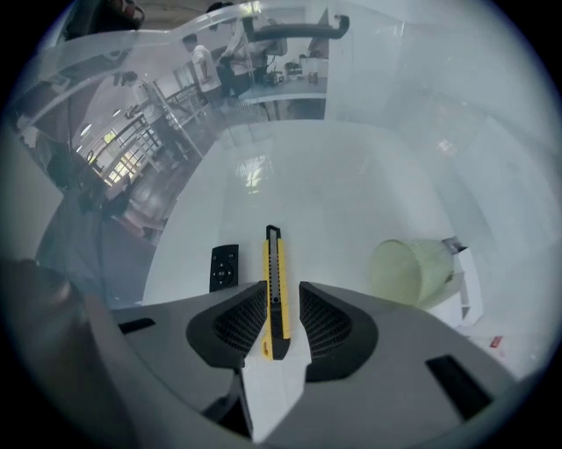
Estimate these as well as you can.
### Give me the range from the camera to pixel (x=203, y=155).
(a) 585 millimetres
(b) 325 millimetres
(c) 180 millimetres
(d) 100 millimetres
b

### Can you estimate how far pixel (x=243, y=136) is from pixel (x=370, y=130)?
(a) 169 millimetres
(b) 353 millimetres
b

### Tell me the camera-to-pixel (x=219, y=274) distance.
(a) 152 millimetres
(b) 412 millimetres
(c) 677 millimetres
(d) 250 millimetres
a

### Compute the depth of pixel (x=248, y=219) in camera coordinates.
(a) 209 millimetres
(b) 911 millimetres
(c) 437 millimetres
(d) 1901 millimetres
a

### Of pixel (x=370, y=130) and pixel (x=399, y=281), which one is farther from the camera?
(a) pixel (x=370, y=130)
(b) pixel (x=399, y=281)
a

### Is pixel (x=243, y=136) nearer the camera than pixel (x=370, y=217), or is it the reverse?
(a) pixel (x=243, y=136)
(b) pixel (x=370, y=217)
b

